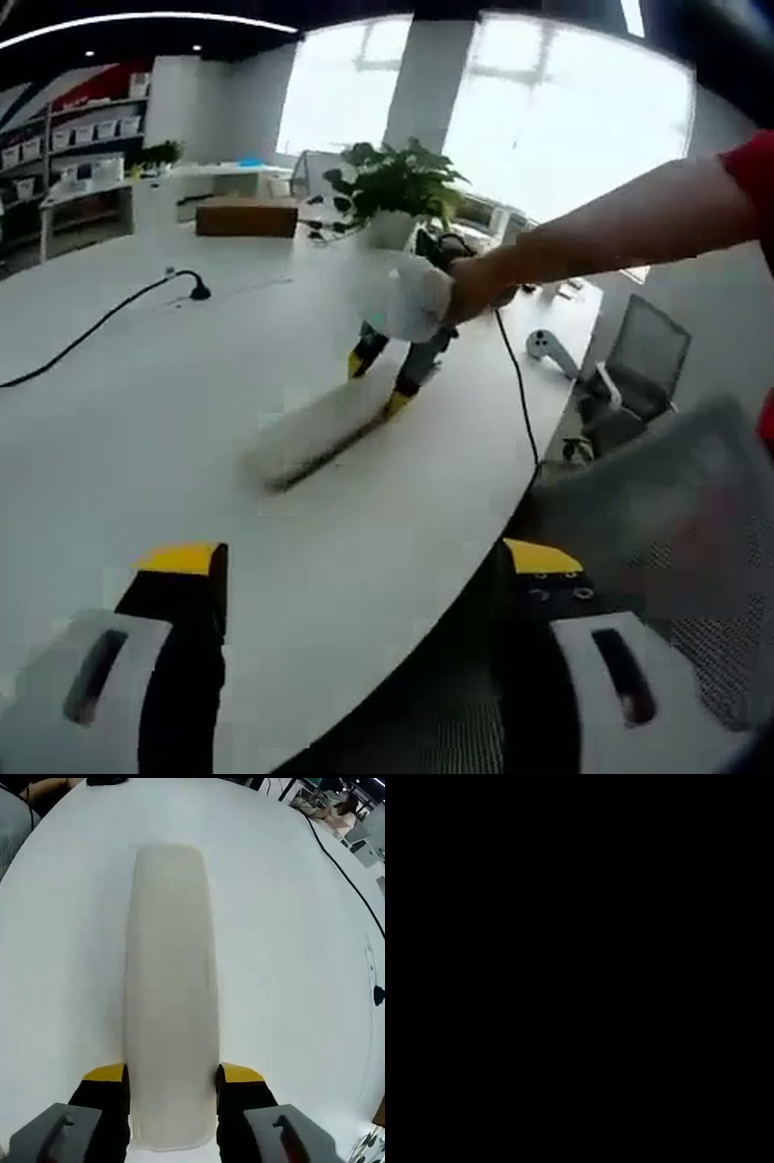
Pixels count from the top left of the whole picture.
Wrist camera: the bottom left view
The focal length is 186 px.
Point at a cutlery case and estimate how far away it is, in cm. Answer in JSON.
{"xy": [170, 971], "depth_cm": 11.9}
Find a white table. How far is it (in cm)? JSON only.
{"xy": [54, 953], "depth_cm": 12.8}
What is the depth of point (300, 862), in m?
0.19
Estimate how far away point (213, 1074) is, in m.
0.10
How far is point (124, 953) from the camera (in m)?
0.13
